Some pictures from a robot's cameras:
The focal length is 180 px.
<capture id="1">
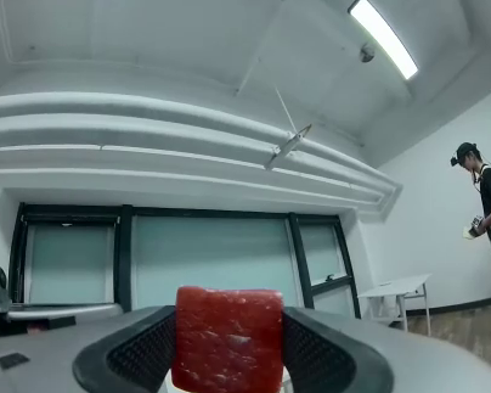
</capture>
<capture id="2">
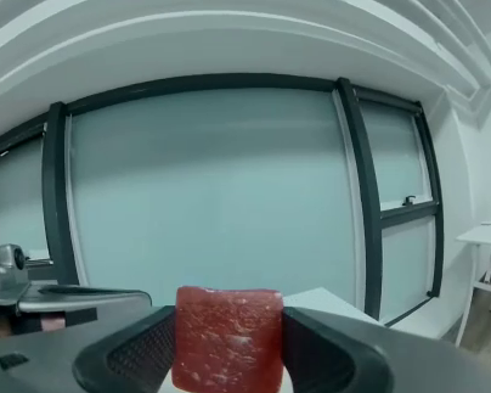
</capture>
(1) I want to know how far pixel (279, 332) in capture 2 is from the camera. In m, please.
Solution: 0.08
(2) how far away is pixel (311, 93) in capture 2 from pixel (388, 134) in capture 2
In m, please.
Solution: 0.66
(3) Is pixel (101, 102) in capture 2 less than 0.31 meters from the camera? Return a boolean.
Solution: False
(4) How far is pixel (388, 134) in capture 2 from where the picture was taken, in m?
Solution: 1.17
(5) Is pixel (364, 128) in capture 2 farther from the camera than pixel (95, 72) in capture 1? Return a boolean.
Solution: False
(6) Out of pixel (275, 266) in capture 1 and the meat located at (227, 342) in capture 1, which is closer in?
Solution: meat located at (227, 342) in capture 1
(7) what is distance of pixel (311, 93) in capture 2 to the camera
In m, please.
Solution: 1.06
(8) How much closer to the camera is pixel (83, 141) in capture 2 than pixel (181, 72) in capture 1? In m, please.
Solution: 1.06
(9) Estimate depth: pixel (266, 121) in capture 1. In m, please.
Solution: 2.09
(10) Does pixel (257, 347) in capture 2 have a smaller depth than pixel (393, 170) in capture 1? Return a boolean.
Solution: True
